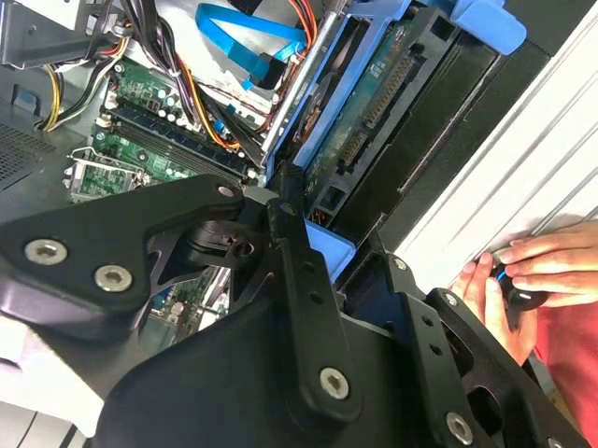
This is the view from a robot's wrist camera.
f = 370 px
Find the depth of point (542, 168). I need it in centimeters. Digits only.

39.4

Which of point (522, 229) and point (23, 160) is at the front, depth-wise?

point (23, 160)

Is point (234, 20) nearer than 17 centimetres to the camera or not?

No.

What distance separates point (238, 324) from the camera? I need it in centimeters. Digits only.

7.7

